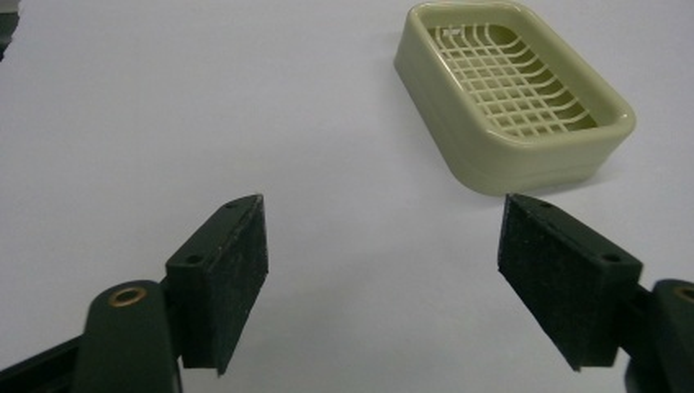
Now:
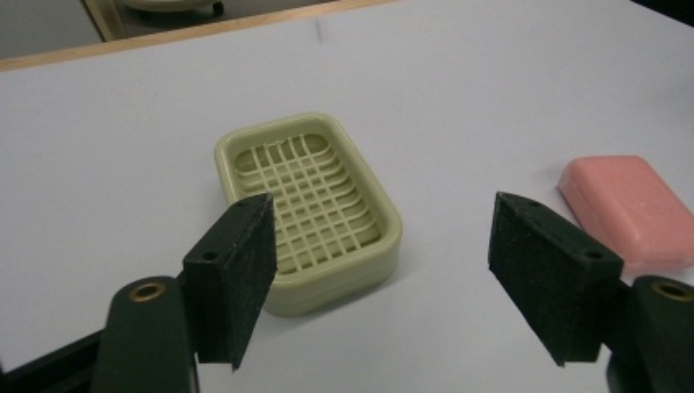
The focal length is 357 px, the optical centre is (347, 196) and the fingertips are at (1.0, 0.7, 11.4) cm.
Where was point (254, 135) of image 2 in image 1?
[444, 11]
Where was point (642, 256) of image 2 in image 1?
out of view
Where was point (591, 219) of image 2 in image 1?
out of view
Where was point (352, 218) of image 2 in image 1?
[557, 109]
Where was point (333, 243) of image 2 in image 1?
[540, 126]
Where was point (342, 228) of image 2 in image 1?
[547, 117]
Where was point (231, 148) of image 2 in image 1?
[422, 20]
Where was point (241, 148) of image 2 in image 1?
[429, 23]
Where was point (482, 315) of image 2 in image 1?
out of view
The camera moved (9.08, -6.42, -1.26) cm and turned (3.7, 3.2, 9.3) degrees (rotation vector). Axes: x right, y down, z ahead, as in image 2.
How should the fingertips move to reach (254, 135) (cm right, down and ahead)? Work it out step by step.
Same point in image 1: (444, 11)
Lens distortion: small
Corrected for the turn = (444, 11) rotated by (-3.7, -3.2, -9.3) degrees = (392, 30)
Shift in x = 392 - 254 = 138 px
Pixels from centre = 392 - 347 = 45 px
Depth = (focal length * move right - pixels from centre * move ahead) / shift = (357 * 9.08 - 45 * (-1.26)) / 138 = (3241.56 - (-56.7)) / 138 = 3298.26 / 138 = 23.9 cm
Right of the camera = (x - centre x) * depth / focal length = (254 - 347) * 23.9 / 357 = -6.2 cm
Down from the camera = (y - centre y) * depth / focal length = (135 - 196) * 23.9 / 357 = -4.1 cm
From the fingertips = (right, down, depth) - fingertips = (-6.2, -4.1, 23.9) - (1.0, 0.7, 11.4) = (-7.2, -4.8, 12.5) cm
Is that point where the fingertips would close? no
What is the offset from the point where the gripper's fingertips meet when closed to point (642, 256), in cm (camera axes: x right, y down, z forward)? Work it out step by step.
Same point in image 1: out of view, so can't triangulate
Depth: about 19.4 cm
Right of the camera: about 16.3 cm
Down from the camera: about 3.3 cm
From the fingertips = (right, down, depth) - fingertips = (16.3, 3.3, 19.4) - (1.0, 0.7, 11.4) = (15.3, 2.6, 8.0) cm
Is that point where the fingertips would close? no
